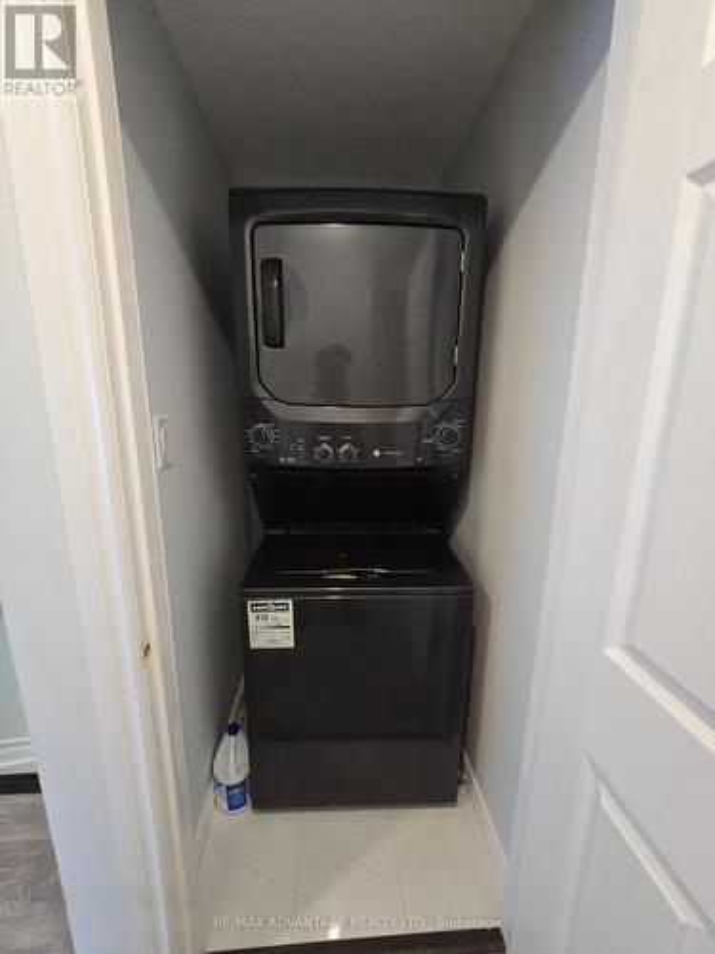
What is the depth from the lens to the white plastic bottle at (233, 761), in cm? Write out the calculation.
Edge pixels: (230, 720), (232, 814)
Actual span across the view ≈ 33.3 cm
Span in the image = √((232 - 230)² + (814 - 720)²) = 94 px
Focal length ≈ 440 px
Depth = focal length · actual span / span in the image = 440 · 33.3 / 94 = 155.9 cm
